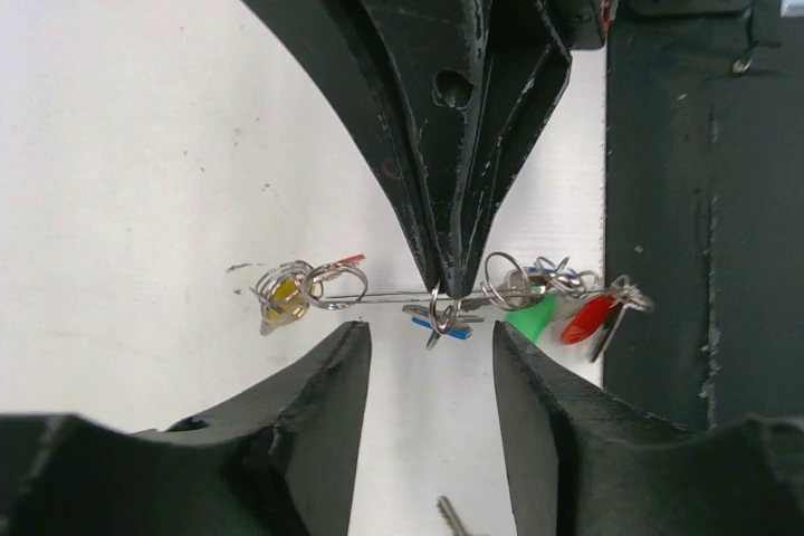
### Which of left or right would make the claim 'the red tag at (597, 309) isn't on the gripper's ___' the truth, judging by the camera view?
left

### Which vertical rule-of-thirds line is the green tag at (528, 318) farther from: left or right?
left

### Relative to the gripper in the camera image, which side does the red tag at (597, 309) leave unoccupied, right or left?
left

